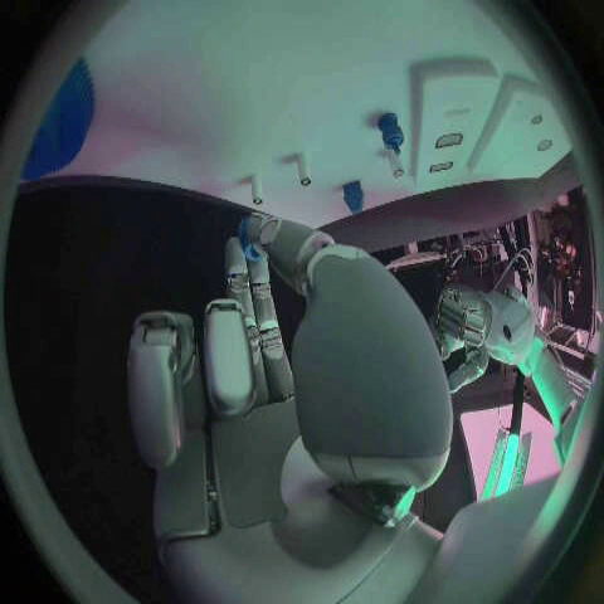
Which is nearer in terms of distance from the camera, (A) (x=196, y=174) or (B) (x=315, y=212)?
(A) (x=196, y=174)

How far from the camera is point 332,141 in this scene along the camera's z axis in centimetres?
9.6

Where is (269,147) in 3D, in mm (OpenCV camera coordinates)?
(-18, -81, 94)

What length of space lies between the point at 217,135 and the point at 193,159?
2.4 centimetres

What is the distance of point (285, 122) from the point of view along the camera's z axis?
0.251ft

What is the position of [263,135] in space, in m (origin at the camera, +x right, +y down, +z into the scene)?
(-0.020, -0.081, 0.083)

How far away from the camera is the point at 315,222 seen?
23.9 cm

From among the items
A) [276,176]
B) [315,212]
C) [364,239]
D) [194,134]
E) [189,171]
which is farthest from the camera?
[364,239]

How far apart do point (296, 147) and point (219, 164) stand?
5.4 cm

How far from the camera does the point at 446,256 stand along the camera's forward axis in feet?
3.318

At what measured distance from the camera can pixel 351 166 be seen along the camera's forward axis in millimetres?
124

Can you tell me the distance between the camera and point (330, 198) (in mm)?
176

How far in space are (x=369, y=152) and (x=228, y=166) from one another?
0.107m

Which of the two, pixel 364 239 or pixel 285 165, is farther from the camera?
pixel 364 239

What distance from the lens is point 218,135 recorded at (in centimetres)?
7.3

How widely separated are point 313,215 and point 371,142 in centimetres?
12.5

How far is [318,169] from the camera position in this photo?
0.409ft

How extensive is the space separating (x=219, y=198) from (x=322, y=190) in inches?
3.97

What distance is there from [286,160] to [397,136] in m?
0.077

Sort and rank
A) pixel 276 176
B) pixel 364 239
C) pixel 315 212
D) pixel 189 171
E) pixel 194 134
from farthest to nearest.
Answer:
pixel 364 239 → pixel 315 212 → pixel 276 176 → pixel 189 171 → pixel 194 134

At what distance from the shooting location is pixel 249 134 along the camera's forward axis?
7.9 centimetres

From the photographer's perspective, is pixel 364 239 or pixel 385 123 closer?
pixel 385 123

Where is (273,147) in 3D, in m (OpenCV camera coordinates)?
(-0.016, -0.082, 0.094)
